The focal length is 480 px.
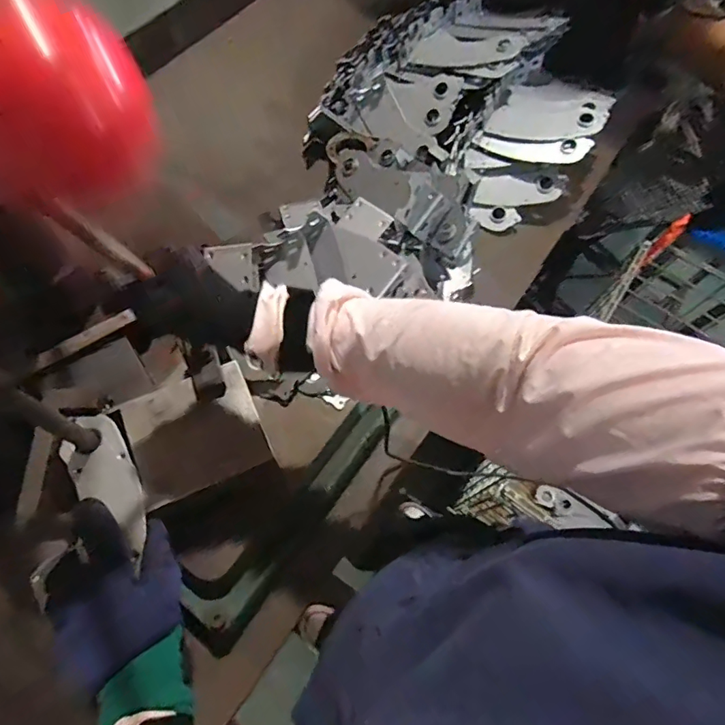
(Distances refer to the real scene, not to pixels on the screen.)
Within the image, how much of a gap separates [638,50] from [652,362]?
3.316 feet

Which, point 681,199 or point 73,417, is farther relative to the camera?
point 681,199

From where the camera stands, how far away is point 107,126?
0.071 meters

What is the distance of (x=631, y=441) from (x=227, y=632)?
49.7cm

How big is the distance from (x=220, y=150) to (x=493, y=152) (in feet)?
1.523

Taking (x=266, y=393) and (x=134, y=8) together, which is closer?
(x=266, y=393)

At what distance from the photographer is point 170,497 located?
45.4 centimetres

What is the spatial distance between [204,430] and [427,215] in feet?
1.303

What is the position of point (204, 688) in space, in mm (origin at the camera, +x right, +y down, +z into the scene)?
(-174, 356, 524)

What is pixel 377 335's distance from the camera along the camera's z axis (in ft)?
1.136

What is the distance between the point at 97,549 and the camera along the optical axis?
1.388ft

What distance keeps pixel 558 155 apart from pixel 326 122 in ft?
1.237

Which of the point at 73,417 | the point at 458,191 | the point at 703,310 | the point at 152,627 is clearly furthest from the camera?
the point at 703,310

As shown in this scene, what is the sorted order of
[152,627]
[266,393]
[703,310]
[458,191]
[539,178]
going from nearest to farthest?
[152,627] → [266,393] → [458,191] → [539,178] → [703,310]

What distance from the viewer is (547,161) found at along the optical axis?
2.519 feet

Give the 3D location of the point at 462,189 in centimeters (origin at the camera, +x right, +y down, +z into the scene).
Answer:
(13.8, -24.1, 66.8)

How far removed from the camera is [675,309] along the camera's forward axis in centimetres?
102.8

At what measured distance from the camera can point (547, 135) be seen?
2.499ft

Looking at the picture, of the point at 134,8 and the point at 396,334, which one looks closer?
the point at 396,334

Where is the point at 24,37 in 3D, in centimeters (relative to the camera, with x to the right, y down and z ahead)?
(-4.7, -4.5, 6.5)

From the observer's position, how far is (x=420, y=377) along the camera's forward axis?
35.0cm

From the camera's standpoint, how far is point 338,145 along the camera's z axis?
759mm

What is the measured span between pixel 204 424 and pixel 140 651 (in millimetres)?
199
